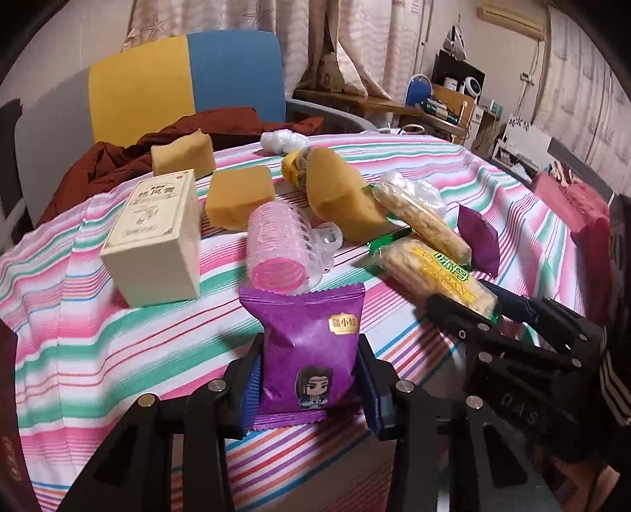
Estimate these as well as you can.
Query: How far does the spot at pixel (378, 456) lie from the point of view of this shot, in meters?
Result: Around 0.087 meters.
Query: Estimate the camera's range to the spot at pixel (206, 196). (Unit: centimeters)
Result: 22.8 centimeters from the camera.
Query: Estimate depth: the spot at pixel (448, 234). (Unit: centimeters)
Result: Somewhere near 15.7 centimeters.
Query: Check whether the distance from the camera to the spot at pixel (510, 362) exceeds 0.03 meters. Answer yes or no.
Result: yes
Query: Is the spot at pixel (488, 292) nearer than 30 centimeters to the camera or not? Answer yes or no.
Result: yes
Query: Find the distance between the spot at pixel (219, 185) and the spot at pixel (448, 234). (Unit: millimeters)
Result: I'd say 184 millimeters.
